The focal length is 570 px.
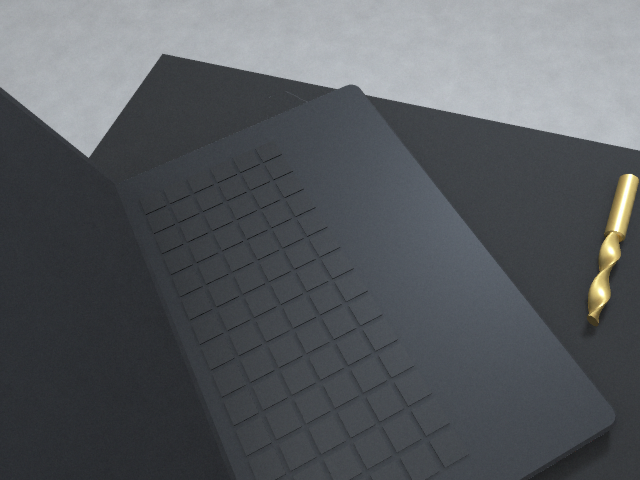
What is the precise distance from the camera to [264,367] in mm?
347

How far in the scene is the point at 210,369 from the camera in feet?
1.144

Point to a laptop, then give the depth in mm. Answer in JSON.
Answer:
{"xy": [267, 316], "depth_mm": 364}

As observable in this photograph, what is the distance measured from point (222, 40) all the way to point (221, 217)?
1.383m

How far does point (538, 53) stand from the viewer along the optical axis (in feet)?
4.988

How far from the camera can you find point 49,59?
1.668 meters

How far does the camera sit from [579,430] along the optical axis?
31.4 centimetres

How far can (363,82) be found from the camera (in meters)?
1.517

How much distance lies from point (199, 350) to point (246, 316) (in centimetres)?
3.6

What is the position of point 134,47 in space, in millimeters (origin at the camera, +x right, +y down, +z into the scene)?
(-547, -567, 1666)

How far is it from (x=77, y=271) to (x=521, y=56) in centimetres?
149.1

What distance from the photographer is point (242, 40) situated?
164.4 cm

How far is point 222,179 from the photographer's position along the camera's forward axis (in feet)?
1.394

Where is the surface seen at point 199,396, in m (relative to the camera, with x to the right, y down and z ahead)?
(-0.072, 0.093, 0.336)

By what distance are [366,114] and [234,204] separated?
129 mm

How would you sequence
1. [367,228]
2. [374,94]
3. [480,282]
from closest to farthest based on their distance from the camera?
[480,282] → [367,228] → [374,94]

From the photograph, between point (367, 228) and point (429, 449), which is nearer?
point (429, 449)

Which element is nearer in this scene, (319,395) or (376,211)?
(319,395)
